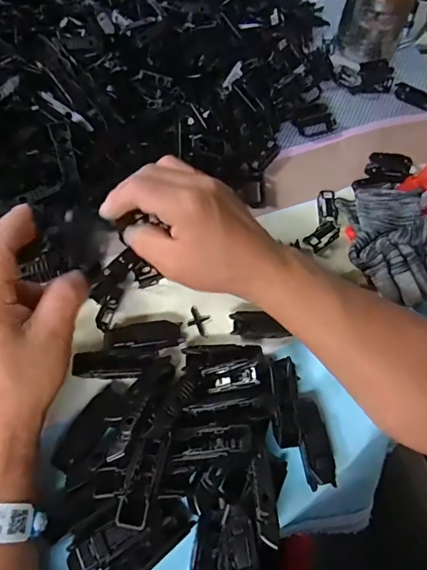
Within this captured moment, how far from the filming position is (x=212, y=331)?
0.385 meters

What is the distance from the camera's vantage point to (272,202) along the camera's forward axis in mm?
469

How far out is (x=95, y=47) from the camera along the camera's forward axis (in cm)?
49.9

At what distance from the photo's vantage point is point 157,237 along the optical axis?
13.07 inches

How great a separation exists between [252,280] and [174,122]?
237mm

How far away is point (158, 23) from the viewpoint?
0.527 metres

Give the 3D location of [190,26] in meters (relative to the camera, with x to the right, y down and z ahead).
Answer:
(-0.028, -0.315, 0.529)

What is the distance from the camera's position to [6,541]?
26.0 cm

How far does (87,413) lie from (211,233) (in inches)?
6.68

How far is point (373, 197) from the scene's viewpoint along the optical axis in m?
0.438

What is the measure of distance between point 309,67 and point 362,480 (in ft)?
1.706

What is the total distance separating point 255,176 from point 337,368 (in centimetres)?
24.2

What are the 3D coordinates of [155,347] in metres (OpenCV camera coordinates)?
(-0.048, 0.053, 0.371)

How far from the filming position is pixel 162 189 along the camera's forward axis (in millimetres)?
309

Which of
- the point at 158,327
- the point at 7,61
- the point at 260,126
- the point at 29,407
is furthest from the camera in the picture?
the point at 260,126

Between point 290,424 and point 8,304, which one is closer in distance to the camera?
point 8,304

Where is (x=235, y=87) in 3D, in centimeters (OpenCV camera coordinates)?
(2.6, -22.4, 49.2)

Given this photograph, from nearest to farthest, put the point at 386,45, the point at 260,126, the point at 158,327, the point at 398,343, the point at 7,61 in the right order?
the point at 398,343
the point at 158,327
the point at 7,61
the point at 260,126
the point at 386,45

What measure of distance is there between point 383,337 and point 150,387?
181mm

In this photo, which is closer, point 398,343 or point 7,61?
point 398,343

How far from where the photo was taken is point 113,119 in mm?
458

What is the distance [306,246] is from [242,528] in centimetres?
25.1
